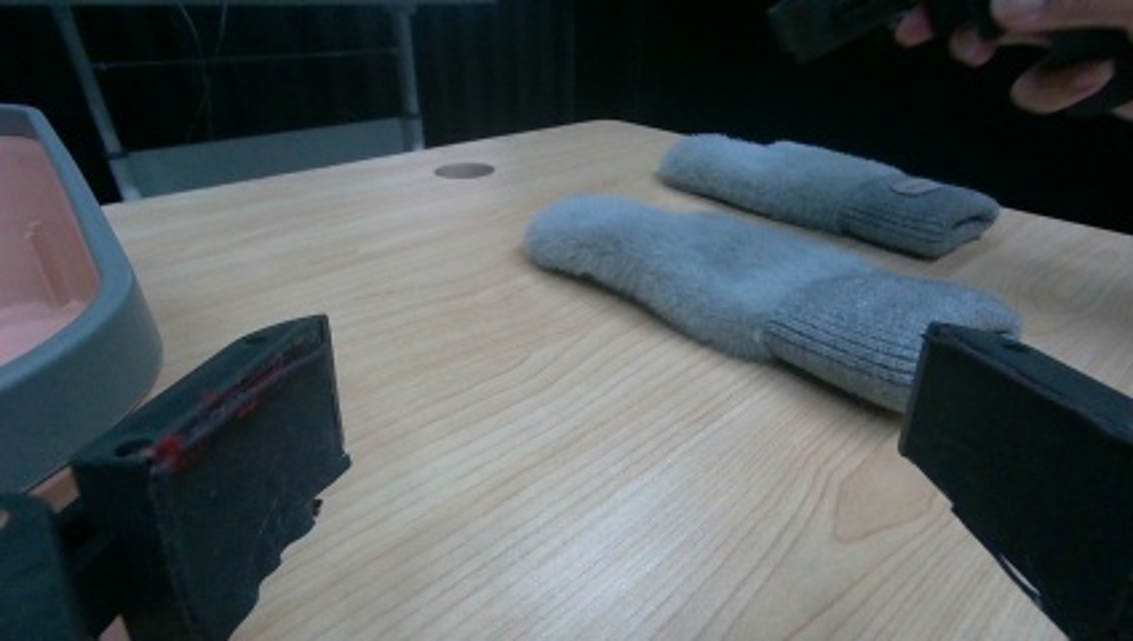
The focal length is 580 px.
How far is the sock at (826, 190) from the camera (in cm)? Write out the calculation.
True size ≈ 21.1 cm
Edges: (669, 150), (982, 231)
Size in pixels = √((982 − 669)² + (231 − 150)²) = 323 px
Distance from the camera = focal length × true size / size in pixels = 580 × 21.1 / 323 = 37.9 cm
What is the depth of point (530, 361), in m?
0.240
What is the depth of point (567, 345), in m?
0.250
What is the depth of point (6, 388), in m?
0.077
